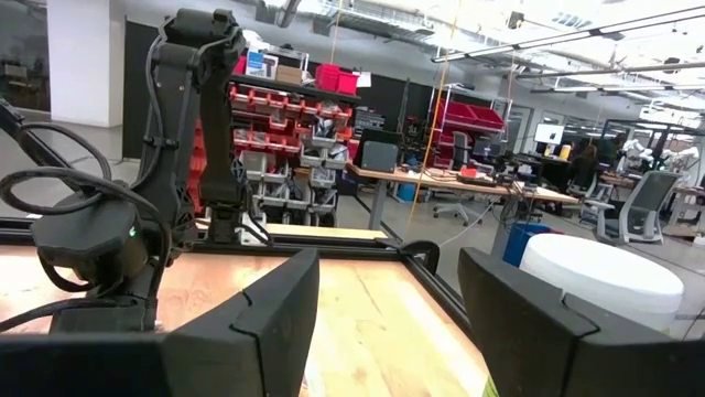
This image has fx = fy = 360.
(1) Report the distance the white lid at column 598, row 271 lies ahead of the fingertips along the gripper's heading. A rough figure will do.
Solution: 12 centimeters.
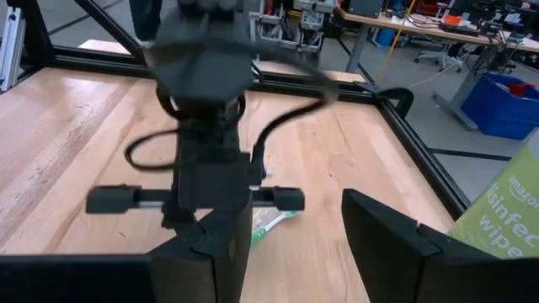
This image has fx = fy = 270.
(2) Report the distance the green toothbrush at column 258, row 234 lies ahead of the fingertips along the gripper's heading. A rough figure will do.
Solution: 17 centimeters.
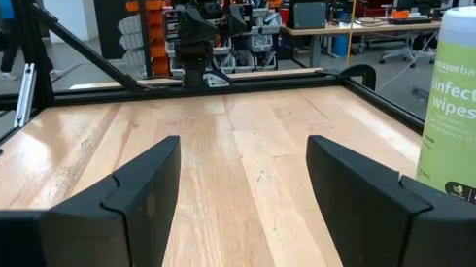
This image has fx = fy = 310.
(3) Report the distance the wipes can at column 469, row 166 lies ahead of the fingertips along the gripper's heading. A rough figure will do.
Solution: 16 centimeters.
